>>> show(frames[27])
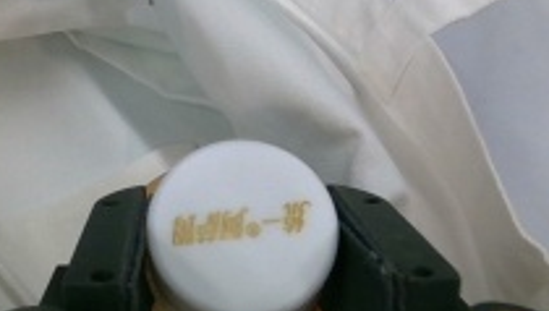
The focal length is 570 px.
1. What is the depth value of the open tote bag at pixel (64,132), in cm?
approx. 26.3 cm
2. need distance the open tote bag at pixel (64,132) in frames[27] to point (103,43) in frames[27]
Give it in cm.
approx. 4.8 cm
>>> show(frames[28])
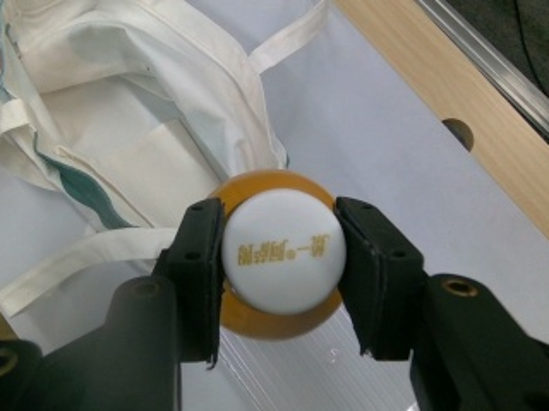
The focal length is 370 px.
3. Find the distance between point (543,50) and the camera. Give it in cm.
approx. 123.3 cm
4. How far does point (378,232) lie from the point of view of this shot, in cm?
approx. 8.7 cm
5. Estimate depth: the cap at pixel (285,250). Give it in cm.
approx. 8.8 cm
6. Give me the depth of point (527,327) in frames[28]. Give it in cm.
approx. 41.6 cm
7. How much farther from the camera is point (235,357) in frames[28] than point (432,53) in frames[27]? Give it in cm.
16.9 cm
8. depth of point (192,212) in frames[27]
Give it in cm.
approx. 8.9 cm
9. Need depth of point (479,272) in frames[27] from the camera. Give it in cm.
approx. 18.3 cm
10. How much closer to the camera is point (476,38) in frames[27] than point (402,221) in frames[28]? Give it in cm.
10.0 cm
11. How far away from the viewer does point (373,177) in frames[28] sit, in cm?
approx. 41.9 cm
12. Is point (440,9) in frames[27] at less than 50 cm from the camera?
yes
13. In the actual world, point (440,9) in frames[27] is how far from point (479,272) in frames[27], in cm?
approx. 9.4 cm
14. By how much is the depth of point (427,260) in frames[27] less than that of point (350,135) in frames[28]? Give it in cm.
34.1 cm
